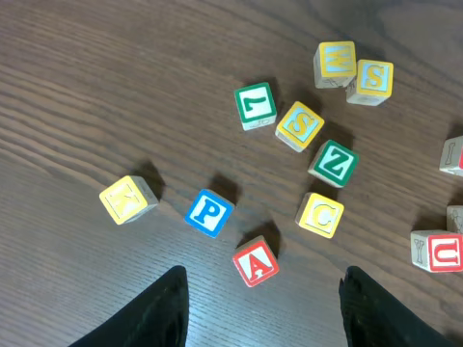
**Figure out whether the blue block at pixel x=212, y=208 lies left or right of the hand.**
left

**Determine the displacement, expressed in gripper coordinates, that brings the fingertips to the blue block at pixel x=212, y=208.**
Left: 0.040m, down: 0.066m and forward: 0.147m.

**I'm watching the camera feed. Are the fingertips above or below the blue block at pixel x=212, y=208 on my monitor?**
Below.

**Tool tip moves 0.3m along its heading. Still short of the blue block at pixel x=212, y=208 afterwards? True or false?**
False.

